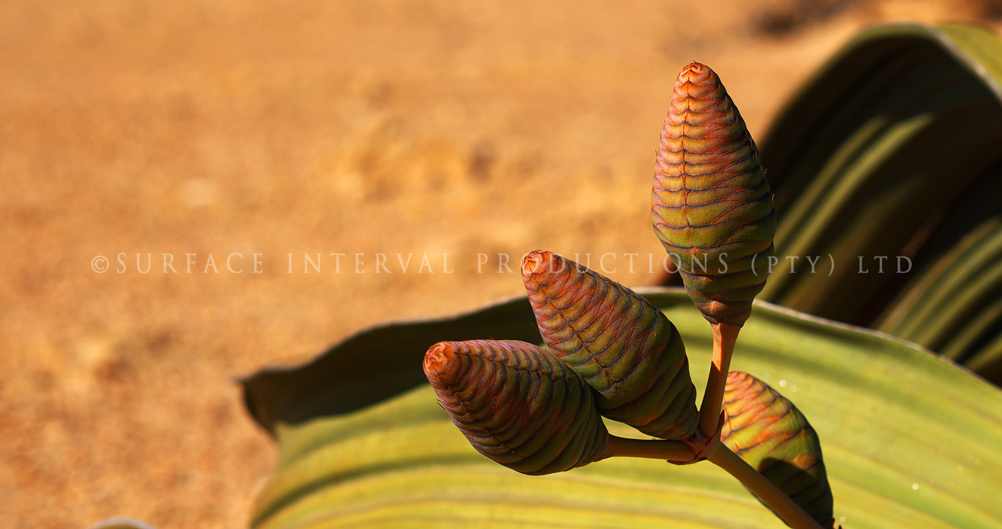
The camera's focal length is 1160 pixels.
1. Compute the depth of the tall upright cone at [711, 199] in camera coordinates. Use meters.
0.255 m.
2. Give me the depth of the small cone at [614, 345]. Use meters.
0.252 m.
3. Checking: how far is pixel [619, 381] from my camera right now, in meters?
0.254 m.
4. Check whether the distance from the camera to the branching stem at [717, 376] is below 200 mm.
Nope.
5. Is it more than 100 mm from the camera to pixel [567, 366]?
Yep.
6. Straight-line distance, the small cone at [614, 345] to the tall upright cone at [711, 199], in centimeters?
3.9 cm.
